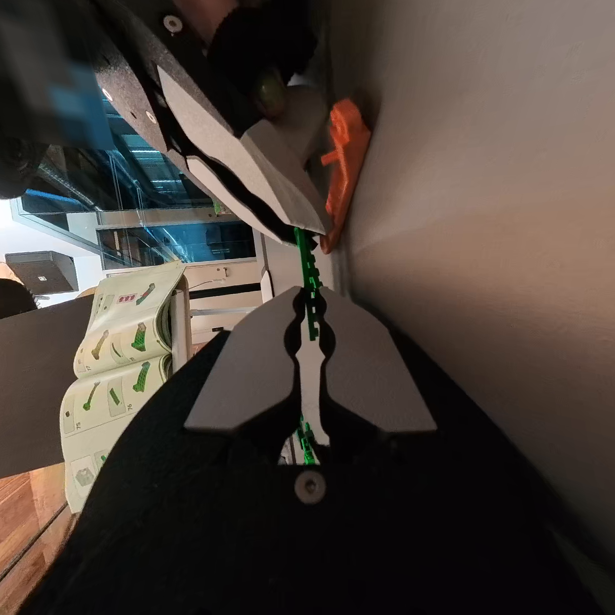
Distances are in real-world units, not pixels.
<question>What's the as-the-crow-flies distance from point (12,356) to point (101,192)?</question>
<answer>~495.4 cm</answer>
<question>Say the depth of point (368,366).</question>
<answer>~8.1 cm</answer>
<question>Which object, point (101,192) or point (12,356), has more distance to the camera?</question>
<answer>Point (101,192)</answer>
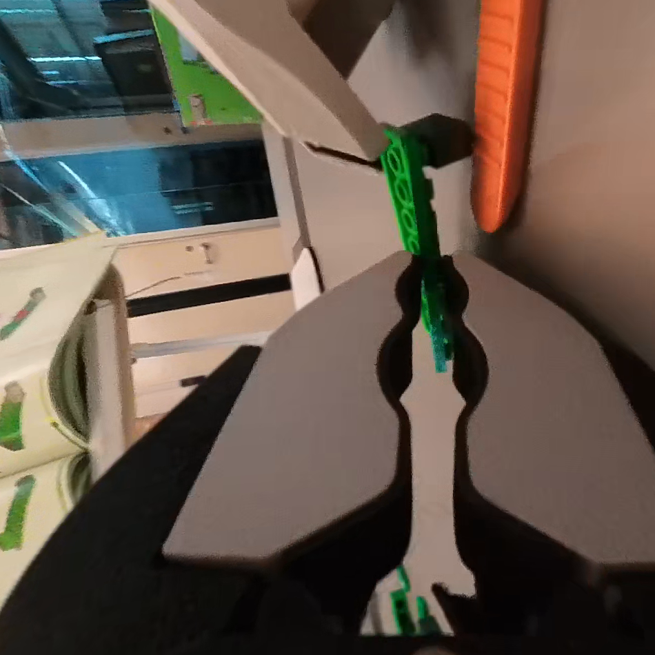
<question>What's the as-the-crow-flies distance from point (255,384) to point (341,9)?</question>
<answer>~11.6 cm</answer>
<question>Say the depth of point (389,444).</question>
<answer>~7.8 cm</answer>
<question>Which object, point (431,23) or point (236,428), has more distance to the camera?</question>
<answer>Point (431,23)</answer>
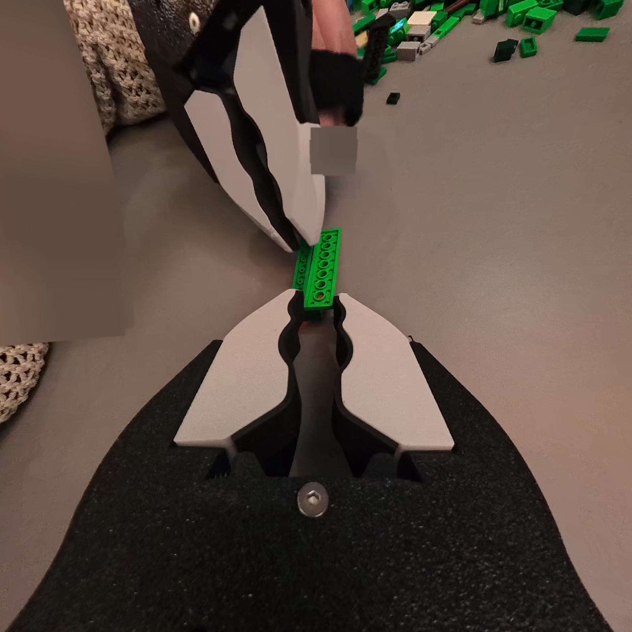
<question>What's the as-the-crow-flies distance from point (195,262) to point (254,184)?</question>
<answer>~9.2 cm</answer>
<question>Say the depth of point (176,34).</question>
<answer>~12.0 cm</answer>
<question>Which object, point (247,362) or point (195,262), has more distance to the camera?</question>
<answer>Point (195,262)</answer>
